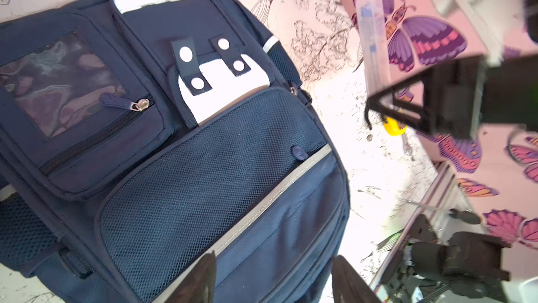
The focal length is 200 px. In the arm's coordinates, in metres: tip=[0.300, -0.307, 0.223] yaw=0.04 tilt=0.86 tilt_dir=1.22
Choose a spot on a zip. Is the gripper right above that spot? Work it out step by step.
Zip: pixel (72, 152)
Where the gripper would land: (225, 245)
Gap right in the picture ≈ -0.139 m
Gap up in the picture ≈ 0.077 m
Picture right, in the arm's axes = (cos(yaw), sin(yaw)) = (cos(0.04), sin(0.04)) = (0.999, 0.040)
Picture up, in the arm's axes = (-sin(yaw), cos(yaw)) = (-0.040, 0.999)
Move = gap right * picture right + gap up * picture up = -0.139 * (0.999, 0.040) + 0.077 * (-0.040, 0.999) = (-0.142, 0.071) m
Goal = tip + move = (0.300, -0.307) + (-0.142, 0.071) = (0.158, -0.236) m
Distance to move = sqrt((-0.142)^2 + 0.071^2) = 0.159 m
Lined up (within 0.02 m)? 0.159 >= 0.02, so no
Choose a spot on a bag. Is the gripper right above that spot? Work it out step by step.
Bag: pixel (168, 154)
Where the gripper would land: (225, 245)
Gap right in the picture ≈ -0.058 m
Gap up in the picture ≈ 0.077 m
Picture right, in the arm's axes = (cos(yaw), sin(yaw)) = (cos(0.04), sin(0.04)) = (0.999, 0.040)
Picture up, in the arm's axes = (-sin(yaw), cos(yaw)) = (-0.040, 0.999)
Move = gap right * picture right + gap up * picture up = -0.058 * (0.999, 0.040) + 0.077 * (-0.040, 0.999) = (-0.061, 0.075) m
Goal = tip + move = (0.300, -0.307) + (-0.061, 0.075) = (0.239, -0.232) m
Distance to move = sqrt((-0.061)^2 + 0.075^2) = 0.097 m
Lined up (within 0.02 m)? 0.097 >= 0.02, so no
